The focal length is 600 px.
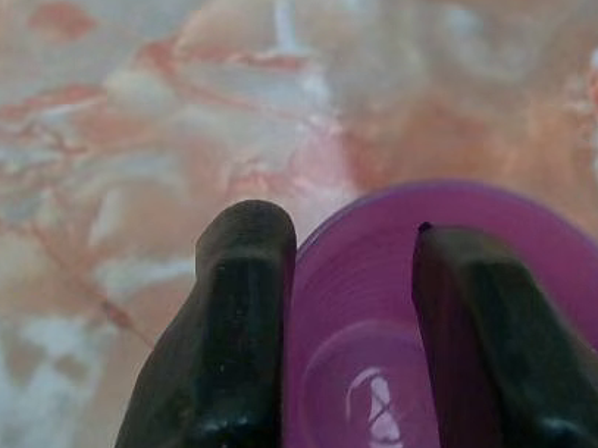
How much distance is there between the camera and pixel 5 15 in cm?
24.5

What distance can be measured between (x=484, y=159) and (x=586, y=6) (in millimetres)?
101

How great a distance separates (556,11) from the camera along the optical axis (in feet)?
0.847

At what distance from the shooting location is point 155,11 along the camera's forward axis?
249 millimetres

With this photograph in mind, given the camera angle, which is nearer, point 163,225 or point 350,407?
point 350,407

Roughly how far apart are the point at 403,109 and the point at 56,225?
0.137 meters

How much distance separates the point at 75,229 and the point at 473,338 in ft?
0.554

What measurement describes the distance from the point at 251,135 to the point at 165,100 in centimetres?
3.8

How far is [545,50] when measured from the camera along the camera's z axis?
24.8 centimetres

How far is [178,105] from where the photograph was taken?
0.230m

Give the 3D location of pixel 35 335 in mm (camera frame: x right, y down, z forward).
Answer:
(-84, 36, 193)

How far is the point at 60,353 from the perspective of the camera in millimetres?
191

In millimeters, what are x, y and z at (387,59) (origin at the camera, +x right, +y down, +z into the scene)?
(37, -69, 243)

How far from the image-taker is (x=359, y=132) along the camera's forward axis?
22.8 cm

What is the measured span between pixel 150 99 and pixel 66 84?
1.36 inches

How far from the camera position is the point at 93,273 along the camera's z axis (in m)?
0.201

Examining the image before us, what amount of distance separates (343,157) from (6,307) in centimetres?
12.7

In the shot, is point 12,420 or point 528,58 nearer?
point 12,420

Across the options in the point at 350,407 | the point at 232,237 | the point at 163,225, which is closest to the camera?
the point at 232,237

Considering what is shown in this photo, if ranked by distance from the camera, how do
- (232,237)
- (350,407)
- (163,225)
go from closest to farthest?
(232,237), (350,407), (163,225)

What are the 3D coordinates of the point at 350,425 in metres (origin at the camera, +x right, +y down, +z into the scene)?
(0.014, 0.054, 0.166)

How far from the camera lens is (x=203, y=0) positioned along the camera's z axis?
0.827 ft
